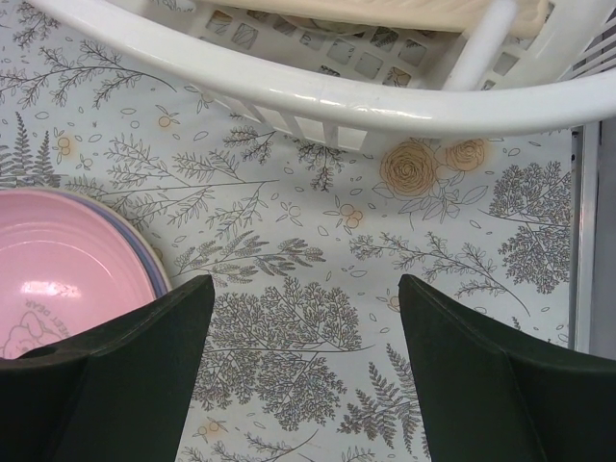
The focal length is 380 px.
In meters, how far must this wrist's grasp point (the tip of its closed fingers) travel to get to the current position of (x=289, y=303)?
0.122

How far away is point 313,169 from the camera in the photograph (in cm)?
26.8

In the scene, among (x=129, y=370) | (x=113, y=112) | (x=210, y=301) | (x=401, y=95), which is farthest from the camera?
(x=113, y=112)

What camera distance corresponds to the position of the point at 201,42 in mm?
108

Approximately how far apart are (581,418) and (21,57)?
0.378 m

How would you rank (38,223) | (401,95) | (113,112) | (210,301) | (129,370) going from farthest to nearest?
(113,112) → (38,223) → (210,301) → (401,95) → (129,370)

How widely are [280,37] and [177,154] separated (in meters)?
0.111

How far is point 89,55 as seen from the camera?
27.9 centimetres

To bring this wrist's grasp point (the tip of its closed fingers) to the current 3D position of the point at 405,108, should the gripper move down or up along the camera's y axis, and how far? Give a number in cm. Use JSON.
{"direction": "up", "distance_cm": 5.4}

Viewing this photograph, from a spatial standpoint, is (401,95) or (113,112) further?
(113,112)

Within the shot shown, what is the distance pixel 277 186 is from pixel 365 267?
0.084 meters

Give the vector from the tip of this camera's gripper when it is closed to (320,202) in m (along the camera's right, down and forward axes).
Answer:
(0.010, -0.042, 0.118)

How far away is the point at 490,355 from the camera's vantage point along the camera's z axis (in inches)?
2.98

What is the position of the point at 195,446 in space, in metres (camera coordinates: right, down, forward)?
(-0.081, 0.152, 0.270)

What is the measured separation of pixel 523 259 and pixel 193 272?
23.1cm

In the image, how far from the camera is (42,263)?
24.8 cm

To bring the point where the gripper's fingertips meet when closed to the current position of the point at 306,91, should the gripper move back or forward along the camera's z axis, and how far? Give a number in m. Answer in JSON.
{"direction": "back", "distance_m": 0.043}

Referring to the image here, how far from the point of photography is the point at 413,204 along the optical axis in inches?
10.39

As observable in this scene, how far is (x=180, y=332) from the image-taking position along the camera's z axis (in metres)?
0.111

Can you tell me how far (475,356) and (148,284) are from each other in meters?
0.193

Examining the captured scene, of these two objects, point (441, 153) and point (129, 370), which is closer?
point (129, 370)

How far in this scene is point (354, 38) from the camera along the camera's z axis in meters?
0.263

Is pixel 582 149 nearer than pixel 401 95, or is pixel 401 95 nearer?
pixel 401 95

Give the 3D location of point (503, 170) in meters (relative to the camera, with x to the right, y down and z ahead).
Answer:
(0.136, -0.045, 0.260)

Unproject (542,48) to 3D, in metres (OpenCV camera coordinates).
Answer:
(0.155, -0.124, 0.248)

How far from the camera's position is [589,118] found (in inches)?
4.09

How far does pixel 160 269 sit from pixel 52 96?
16.3 centimetres
